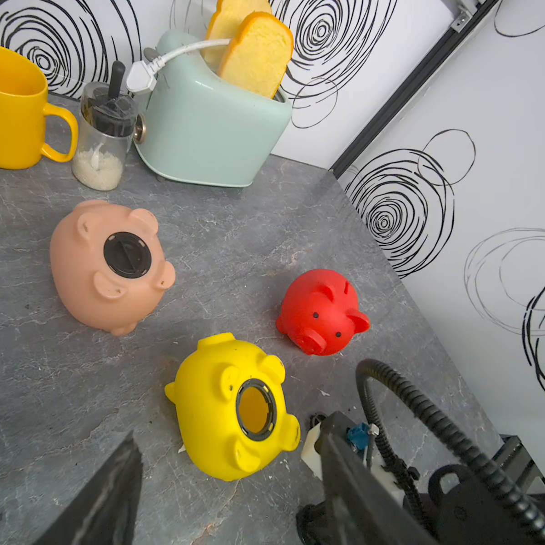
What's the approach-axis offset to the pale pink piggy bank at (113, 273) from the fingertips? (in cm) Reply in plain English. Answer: Counting only the direction the gripper points, the pale pink piggy bank at (113, 273) is ahead of the jaw tips by 17.3 centimeters.
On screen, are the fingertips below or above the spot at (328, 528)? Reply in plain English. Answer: The fingertips appear above the spot at (328, 528) in the camera image.
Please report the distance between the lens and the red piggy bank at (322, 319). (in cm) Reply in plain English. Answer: Measured from the camera, the red piggy bank at (322, 319) is 38.5 centimeters away.
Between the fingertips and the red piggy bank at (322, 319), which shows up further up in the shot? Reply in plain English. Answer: In the shot, the red piggy bank at (322, 319) appears further up.
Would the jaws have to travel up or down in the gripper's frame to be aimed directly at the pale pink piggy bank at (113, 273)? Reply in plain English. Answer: In the gripper's frame, pointing straight at the pale pink piggy bank at (113, 273) requires the gripper to move down.
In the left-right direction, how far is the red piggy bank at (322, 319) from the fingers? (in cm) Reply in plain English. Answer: The lateral shift required before the jaws line up with the red piggy bank at (322, 319) is 11.6 centimeters to the right.
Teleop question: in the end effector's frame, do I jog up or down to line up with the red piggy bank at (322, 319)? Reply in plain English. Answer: In the tool frame, the vertical direction toward the red piggy bank at (322, 319) is down.
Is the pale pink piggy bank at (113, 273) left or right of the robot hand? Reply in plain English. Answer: To line up with the pale pink piggy bank at (113, 273), the gripper must shift left.
